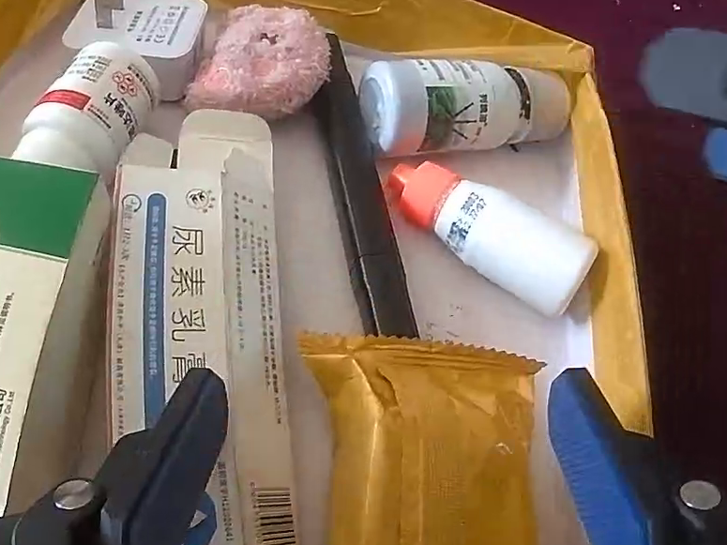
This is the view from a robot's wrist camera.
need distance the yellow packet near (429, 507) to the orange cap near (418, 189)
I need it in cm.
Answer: 9.8 centimeters
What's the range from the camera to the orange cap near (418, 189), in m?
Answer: 0.178 meters
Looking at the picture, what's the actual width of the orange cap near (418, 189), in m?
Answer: 0.020 meters
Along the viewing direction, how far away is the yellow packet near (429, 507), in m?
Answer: 0.110 meters
